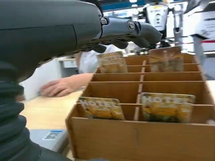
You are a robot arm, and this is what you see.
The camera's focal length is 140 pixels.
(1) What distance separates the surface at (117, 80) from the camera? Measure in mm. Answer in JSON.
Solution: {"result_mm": 265}
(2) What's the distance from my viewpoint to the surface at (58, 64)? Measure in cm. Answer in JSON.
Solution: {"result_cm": 63}
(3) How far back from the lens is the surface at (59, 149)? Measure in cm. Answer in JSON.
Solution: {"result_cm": 22}
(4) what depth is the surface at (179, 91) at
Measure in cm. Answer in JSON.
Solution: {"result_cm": 21}
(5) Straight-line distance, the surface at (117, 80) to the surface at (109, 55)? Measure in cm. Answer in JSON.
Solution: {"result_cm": 5}
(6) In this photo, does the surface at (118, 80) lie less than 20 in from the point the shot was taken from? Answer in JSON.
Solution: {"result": true}
